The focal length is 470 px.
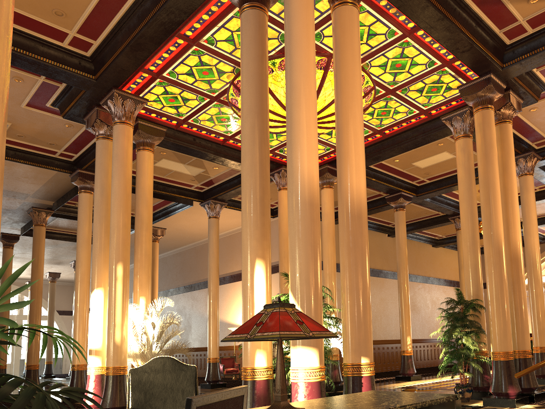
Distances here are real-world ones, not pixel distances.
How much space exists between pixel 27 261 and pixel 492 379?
25.4 m

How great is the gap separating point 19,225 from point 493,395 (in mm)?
18324

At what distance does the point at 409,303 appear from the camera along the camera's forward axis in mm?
14027

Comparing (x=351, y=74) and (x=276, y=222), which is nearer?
(x=351, y=74)

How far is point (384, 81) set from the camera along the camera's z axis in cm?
951

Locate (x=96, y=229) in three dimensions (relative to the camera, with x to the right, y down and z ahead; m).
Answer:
(-3.37, 0.51, 9.34)

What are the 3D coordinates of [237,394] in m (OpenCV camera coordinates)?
(-0.18, 1.01, 2.41)

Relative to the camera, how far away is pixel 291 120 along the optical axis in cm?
531

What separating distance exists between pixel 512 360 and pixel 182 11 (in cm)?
759

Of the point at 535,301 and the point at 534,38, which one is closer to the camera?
the point at 534,38

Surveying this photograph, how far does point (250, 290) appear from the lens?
535 centimetres

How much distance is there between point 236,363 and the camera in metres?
17.0

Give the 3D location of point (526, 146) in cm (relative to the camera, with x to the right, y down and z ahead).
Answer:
(667, -153, 1232)

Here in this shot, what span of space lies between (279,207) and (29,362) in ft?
30.2

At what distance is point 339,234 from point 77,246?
29.7 feet

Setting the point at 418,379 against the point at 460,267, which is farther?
the point at 460,267

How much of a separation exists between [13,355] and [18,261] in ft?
26.7

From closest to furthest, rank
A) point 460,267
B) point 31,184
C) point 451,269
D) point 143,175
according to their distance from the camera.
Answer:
point 143,175 < point 31,184 < point 460,267 < point 451,269

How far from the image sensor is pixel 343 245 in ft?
18.0

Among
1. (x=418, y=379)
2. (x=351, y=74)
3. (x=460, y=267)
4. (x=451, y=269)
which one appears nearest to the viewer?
(x=351, y=74)

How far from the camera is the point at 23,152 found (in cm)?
1245

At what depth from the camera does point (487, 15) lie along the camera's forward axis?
7.81 meters

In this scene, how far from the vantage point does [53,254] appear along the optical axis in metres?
24.7
